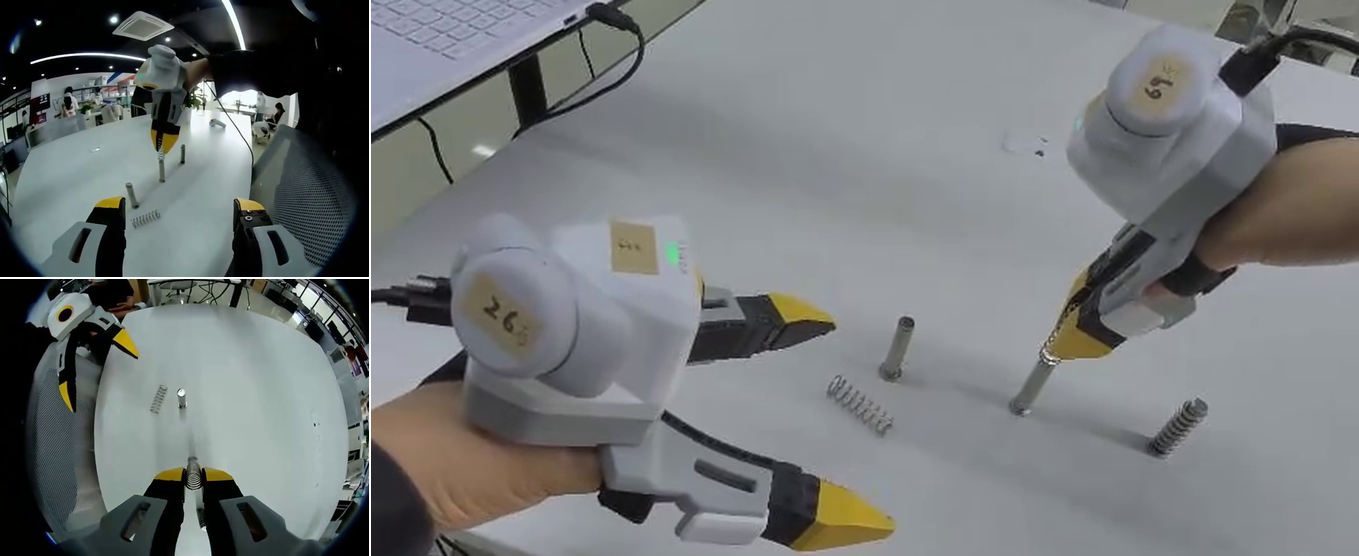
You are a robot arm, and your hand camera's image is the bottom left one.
Depth of the spot at <224, 398> from the viewer? Use a full sentence. -> The spot at <224, 398> sits 228 millimeters from the camera.
What is the depth value of the spot at <128, 343>? Use a full sentence. -> The spot at <128, 343> has a depth from the camera of 127 millimeters.
How far does the camera sit from the spot at <272, 346>? Use a full sentence. -> From the viewpoint of this photo, the spot at <272, 346> is 278 millimeters away.
From the camera's point of view, is the spot at <245, 453> or the spot at <205, 365> farther away? Use a full sentence. -> Between the spot at <245, 453> and the spot at <205, 365>, the one that lies farther from the camera is the spot at <205, 365>.
